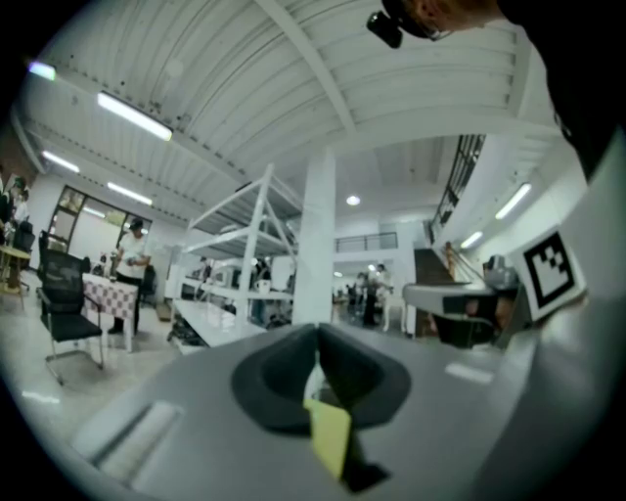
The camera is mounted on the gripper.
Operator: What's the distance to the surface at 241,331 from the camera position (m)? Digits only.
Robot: 0.722
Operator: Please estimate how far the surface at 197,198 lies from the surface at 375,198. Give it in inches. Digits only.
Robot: 275.6
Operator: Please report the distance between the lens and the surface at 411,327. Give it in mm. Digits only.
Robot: 2071
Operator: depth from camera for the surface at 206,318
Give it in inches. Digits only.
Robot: 52.9
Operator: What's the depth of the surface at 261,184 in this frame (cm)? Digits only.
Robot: 100.4
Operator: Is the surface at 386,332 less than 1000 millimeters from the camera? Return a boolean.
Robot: false
